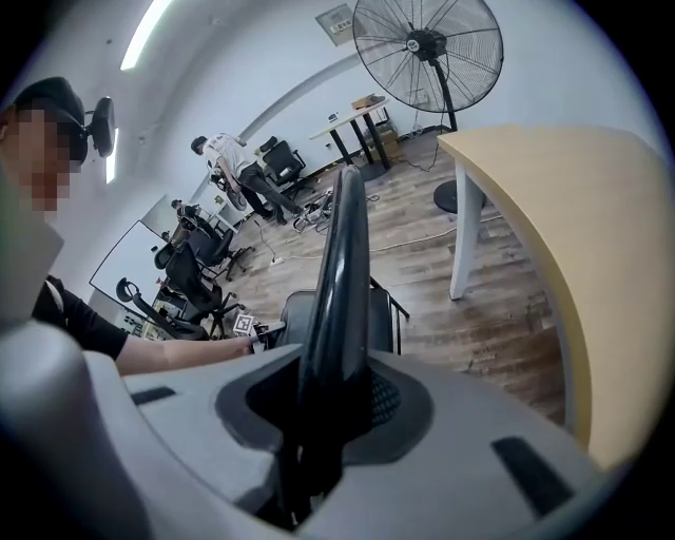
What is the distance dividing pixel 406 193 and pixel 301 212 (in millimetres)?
1413

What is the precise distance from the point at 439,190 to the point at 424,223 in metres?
0.38

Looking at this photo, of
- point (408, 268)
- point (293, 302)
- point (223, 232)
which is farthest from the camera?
point (223, 232)

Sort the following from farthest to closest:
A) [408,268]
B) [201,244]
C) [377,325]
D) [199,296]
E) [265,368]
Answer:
[201,244], [199,296], [408,268], [377,325], [265,368]

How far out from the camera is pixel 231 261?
2451mm

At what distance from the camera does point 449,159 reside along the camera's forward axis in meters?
1.24

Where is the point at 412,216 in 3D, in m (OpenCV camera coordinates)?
(0.664, -0.416, 1.131)

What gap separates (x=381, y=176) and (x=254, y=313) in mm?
2087

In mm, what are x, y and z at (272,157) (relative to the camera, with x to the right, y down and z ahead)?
(-1007, -2029, 2449)

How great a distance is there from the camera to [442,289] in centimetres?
76.6

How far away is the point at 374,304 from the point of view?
1.670 feet

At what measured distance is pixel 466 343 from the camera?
574 millimetres

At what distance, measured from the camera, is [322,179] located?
8.365 ft

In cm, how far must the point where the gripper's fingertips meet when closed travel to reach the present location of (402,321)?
84.0

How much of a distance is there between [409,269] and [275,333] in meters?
0.84

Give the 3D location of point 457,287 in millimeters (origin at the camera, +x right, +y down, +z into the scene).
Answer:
(593, 82, 613)

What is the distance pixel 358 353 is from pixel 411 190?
1635 millimetres

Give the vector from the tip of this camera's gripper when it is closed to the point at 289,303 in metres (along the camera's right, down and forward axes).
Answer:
(-0.146, 0.079, 0.503)

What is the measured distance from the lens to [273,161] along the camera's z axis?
8.103ft

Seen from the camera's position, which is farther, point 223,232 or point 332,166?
point 223,232

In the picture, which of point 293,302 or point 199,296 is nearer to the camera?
point 293,302

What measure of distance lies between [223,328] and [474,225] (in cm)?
216.1

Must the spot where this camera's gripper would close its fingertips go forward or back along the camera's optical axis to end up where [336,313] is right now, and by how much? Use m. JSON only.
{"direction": "back", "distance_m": 0.037}

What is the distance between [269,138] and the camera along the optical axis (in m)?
2.30

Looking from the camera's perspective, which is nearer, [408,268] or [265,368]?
[265,368]

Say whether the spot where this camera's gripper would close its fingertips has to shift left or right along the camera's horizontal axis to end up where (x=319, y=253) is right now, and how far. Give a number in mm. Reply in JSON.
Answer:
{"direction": "left", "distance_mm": 81}

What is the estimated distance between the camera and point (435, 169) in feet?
4.21
